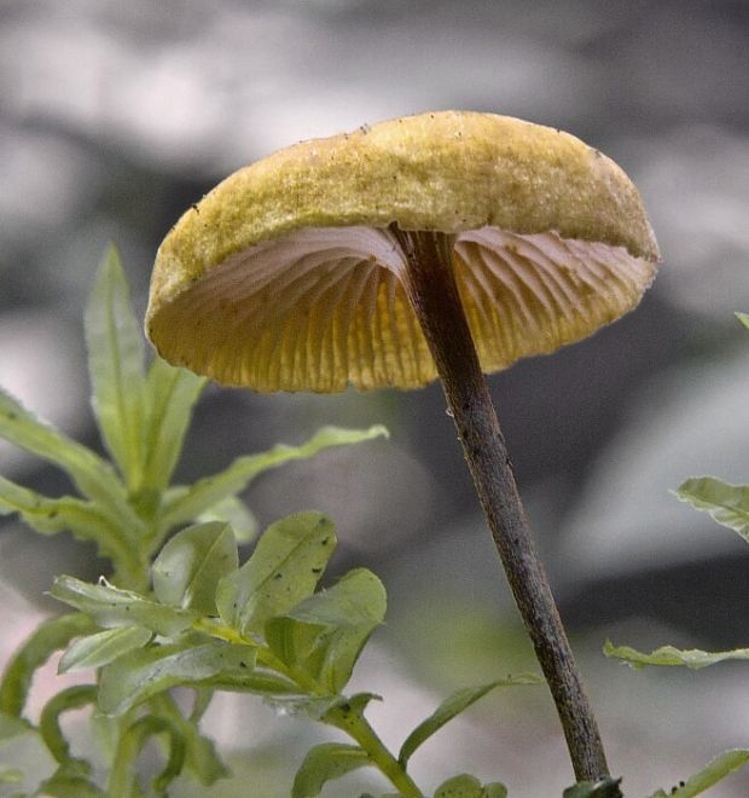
[request] how long is the mushroom actually, not in the image
[reply] 2.4 cm
[request] Roughly how long would you say the mushroom stem at (497, 486) is?
[reply] 1.9 cm
